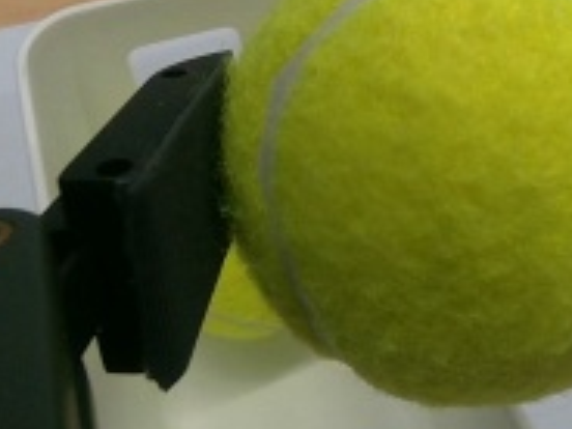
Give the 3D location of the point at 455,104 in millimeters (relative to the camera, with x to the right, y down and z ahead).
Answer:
(19, -12, 73)

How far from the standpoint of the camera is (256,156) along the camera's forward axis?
3.50 inches

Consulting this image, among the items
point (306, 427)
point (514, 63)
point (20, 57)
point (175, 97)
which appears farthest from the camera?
point (306, 427)

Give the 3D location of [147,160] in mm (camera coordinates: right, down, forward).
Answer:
(-15, -6, 82)

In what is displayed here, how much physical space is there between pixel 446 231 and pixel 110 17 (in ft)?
0.645

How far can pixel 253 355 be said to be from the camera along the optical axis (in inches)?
10.35

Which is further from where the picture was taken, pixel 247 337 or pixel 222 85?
pixel 247 337

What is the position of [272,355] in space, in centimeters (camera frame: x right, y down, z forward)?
(-0.4, 5.2, 26.2)

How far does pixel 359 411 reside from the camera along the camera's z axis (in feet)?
0.813

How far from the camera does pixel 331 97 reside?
79 mm

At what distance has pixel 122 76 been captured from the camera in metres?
0.259

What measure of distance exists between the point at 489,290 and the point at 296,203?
26 mm

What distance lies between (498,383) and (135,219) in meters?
0.049

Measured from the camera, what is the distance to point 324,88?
0.261 feet

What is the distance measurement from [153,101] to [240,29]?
166 millimetres

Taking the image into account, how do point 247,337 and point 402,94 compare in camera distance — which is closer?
point 402,94

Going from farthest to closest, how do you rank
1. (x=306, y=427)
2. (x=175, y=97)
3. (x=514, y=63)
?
(x=306, y=427)
(x=175, y=97)
(x=514, y=63)

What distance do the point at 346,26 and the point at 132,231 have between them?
1.32 inches

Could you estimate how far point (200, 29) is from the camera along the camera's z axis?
253 mm

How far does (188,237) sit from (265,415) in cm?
17.5

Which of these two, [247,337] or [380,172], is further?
[247,337]

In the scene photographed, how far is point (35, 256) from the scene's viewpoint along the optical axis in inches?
3.04

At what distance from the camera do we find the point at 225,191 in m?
0.101
